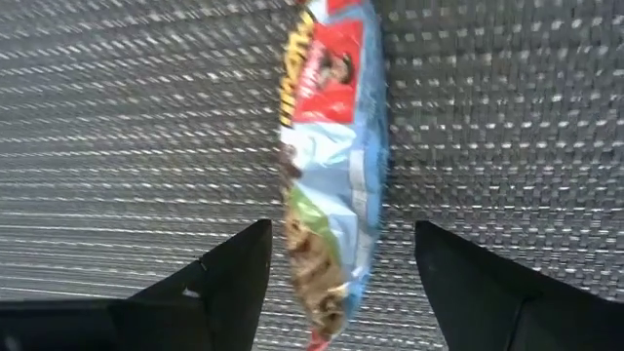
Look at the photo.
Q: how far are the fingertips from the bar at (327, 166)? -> ~2.6cm
